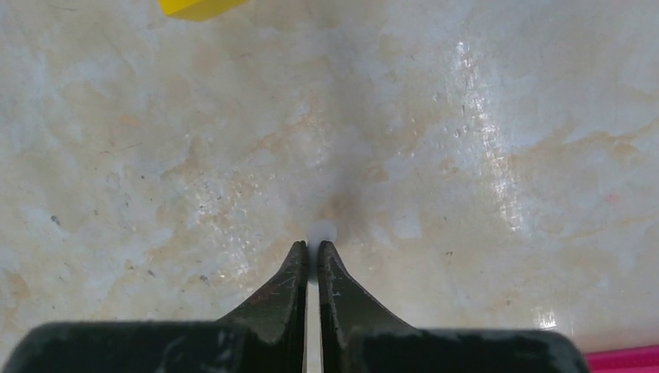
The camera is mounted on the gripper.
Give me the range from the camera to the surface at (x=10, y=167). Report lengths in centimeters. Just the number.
18.5
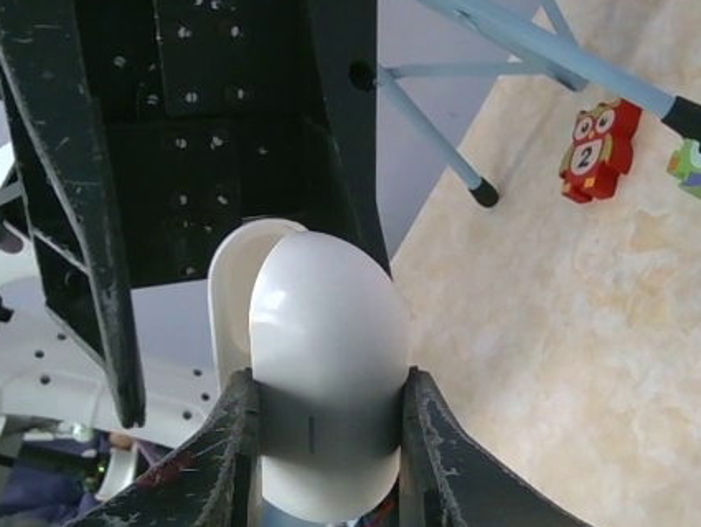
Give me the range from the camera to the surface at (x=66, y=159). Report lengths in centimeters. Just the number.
16.7
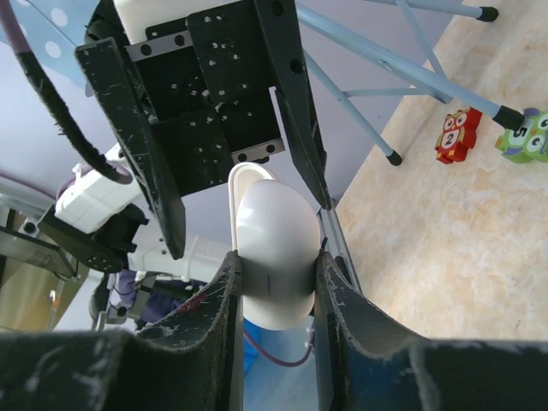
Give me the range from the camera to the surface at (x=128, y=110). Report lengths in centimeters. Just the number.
19.9
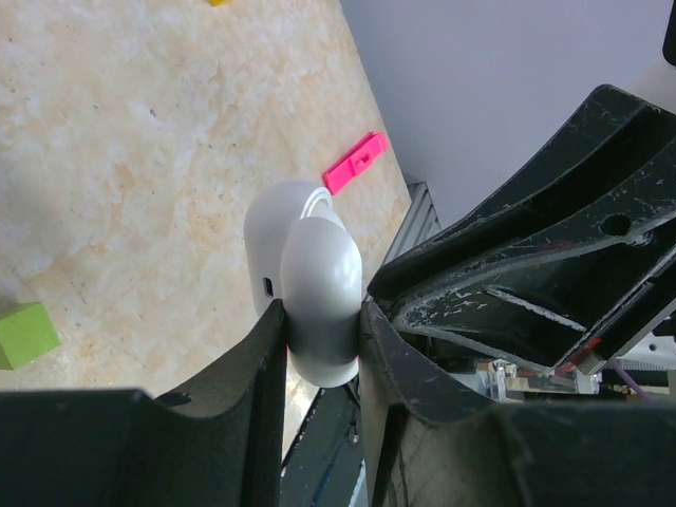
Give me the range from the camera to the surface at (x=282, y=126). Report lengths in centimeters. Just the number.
46.0
